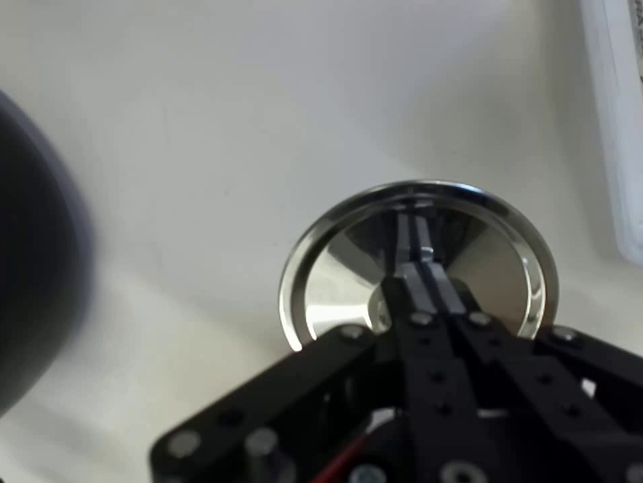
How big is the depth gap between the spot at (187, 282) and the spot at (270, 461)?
approx. 22.0 cm
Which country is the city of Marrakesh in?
Marrakesh is in Morocco.
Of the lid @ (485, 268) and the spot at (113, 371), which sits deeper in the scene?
the spot at (113, 371)
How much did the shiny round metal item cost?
I can't tell its price from the photo.
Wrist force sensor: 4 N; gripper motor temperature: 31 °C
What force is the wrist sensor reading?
The wrist force sensor reads 4 N.
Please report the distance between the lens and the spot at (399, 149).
approx. 25.1 cm
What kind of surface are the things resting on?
They are on a plain, whitish surface.
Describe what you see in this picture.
A black gripper with visible screws reaches over a shiny round metal object, with a dark rounded object at the left edge and a pale, clear-looking item at the upper right.
